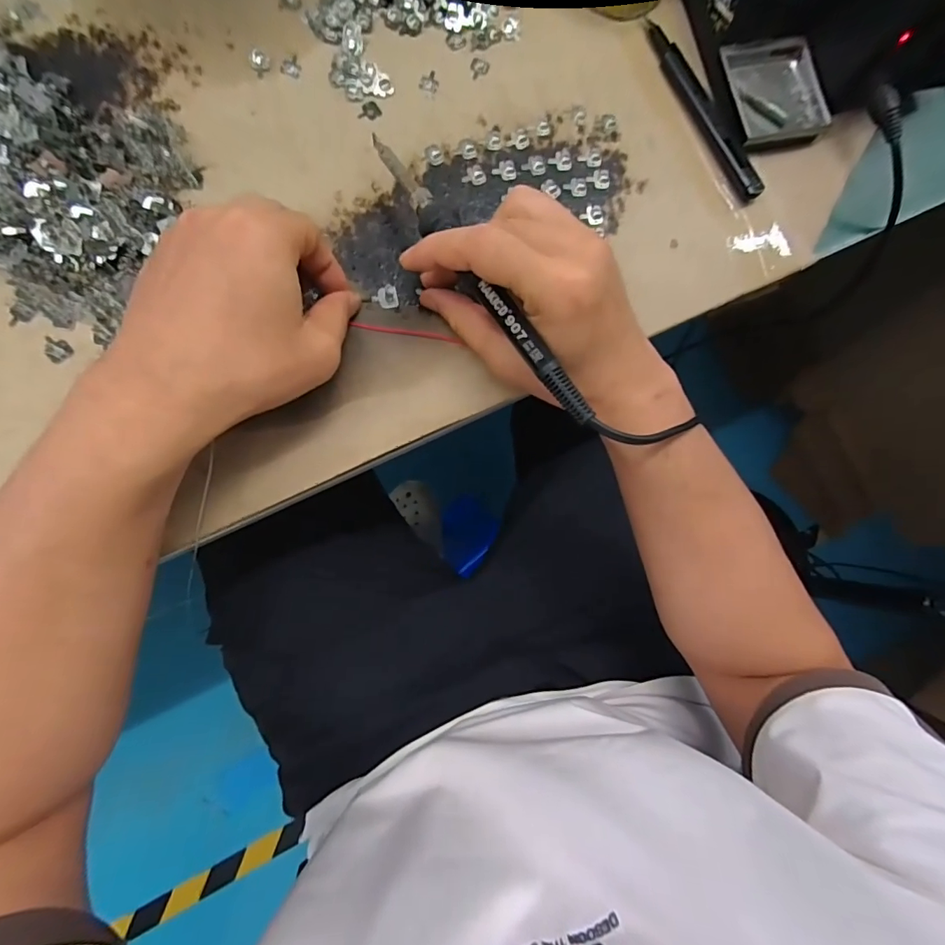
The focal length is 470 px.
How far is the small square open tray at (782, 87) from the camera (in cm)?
32.3
